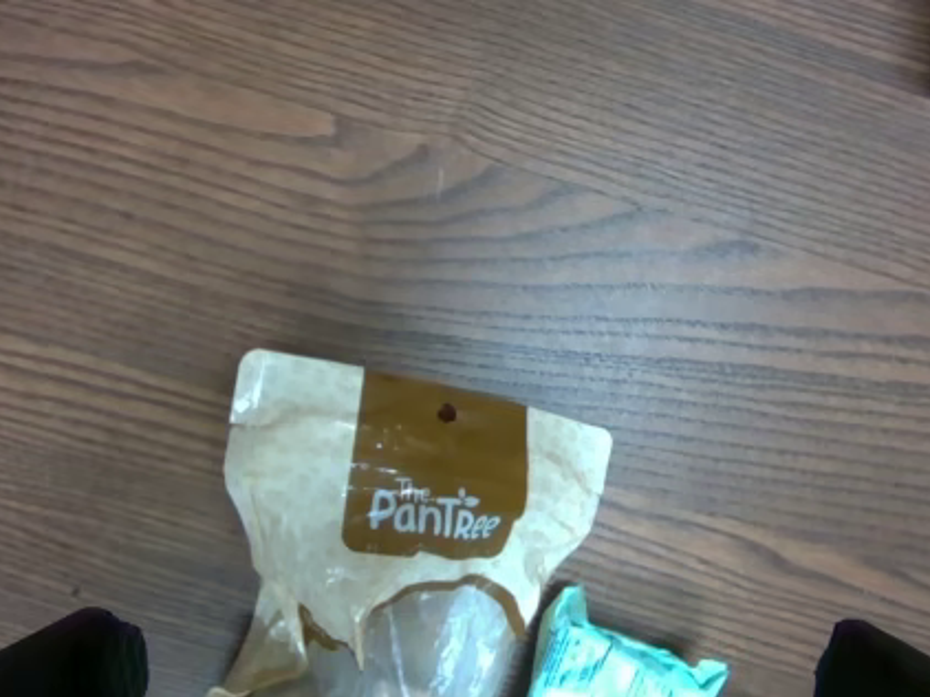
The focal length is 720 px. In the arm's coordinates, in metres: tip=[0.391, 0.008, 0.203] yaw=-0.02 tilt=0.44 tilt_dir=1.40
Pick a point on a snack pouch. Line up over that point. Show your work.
Snack pouch: pixel (415, 486)
Spot straight below the gripper: (438, 486)
Offset right in the picture ≈ -0.008 m
Offset up in the picture ≈ 0.000 m
Picture right, in the arm's axes = (cos(yaw), sin(yaw)) = (cos(-0.02), sin(-0.02)) = (1.000, -0.020)
Picture up, in the arm's axes = (-sin(yaw), cos(yaw)) = (0.020, 1.000)
Move = offset right * picture right + offset up * picture up = -0.008 * (1.000, -0.020) + 0.000 * (0.020, 1.000) = (-0.008, 0.000) m
Target = tip + move = (0.391, 0.008) + (-0.008, 0.000) = (0.383, 0.008) m
Length of the move = sqrt((-0.008)^2 + 0.000^2) = 0.008 m
Lined up to begin with (within 0.02 m)? 0.008 < 0.02, so yes
